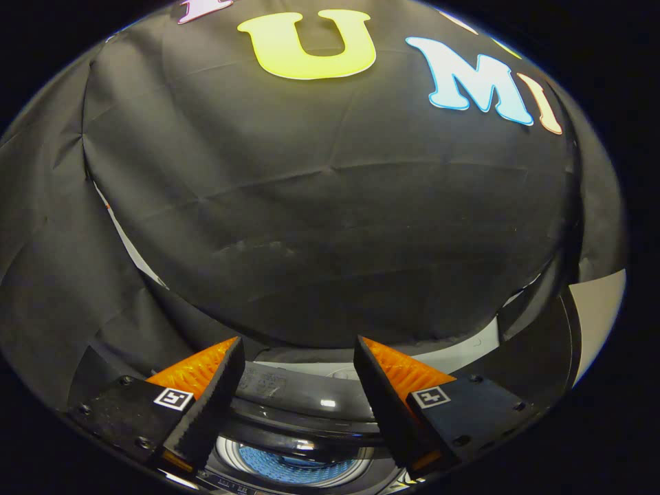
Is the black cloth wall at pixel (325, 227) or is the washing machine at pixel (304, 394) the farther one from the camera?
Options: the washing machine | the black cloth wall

the black cloth wall

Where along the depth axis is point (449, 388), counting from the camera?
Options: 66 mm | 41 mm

66 mm

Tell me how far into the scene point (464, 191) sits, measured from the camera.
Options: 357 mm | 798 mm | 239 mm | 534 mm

534 mm

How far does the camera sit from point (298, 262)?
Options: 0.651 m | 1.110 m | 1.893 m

0.651 m

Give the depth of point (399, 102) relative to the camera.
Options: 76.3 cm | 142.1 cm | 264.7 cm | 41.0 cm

41.0 cm

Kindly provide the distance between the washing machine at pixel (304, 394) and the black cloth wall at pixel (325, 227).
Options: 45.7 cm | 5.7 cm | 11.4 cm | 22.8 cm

45.7 cm

